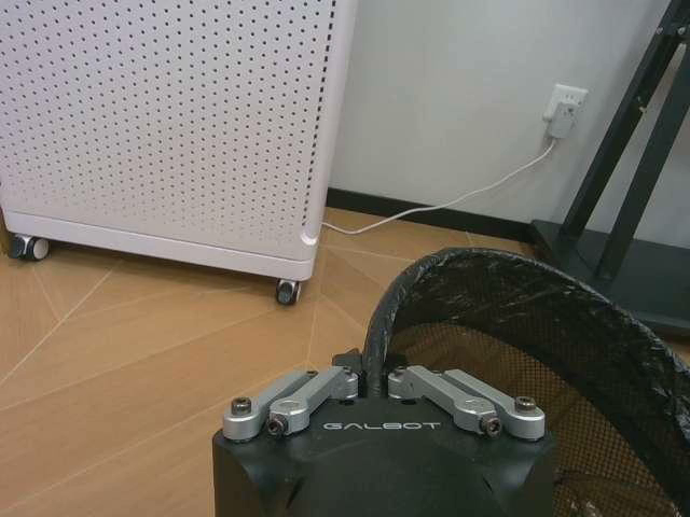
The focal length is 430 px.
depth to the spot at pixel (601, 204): 119.9 cm
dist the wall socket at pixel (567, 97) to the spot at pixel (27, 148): 115.2 cm
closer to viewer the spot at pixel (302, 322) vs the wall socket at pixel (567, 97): The spot at pixel (302, 322)
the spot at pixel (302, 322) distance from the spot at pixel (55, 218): 47.2 cm
